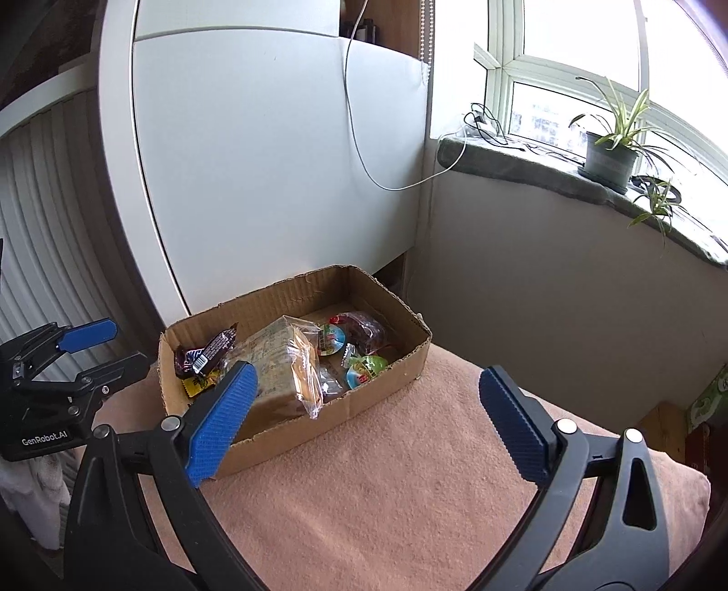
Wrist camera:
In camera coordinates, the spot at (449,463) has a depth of 213 mm.
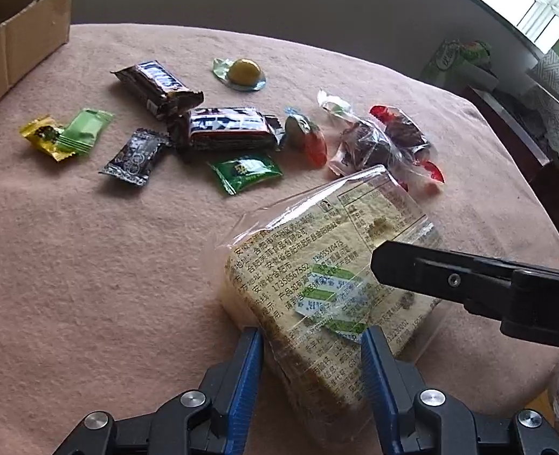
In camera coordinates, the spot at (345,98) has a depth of 305 mm.
